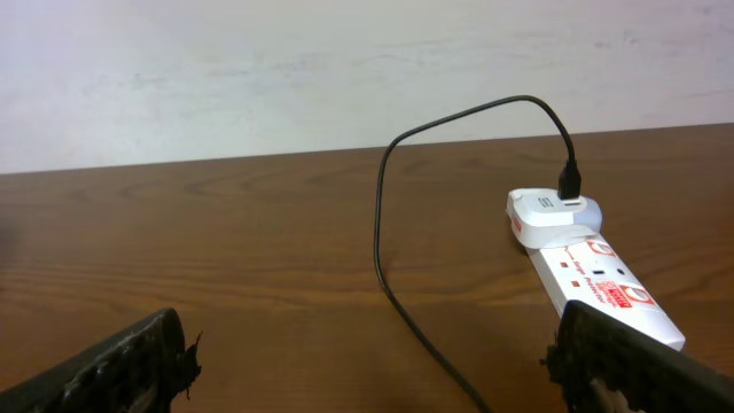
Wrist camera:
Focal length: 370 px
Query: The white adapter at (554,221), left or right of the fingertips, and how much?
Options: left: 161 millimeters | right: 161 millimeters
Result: right: 161 millimeters
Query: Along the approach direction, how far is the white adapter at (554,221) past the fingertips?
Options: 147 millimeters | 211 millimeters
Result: 211 millimeters
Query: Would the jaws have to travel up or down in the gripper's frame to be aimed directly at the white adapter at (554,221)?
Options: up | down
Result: down
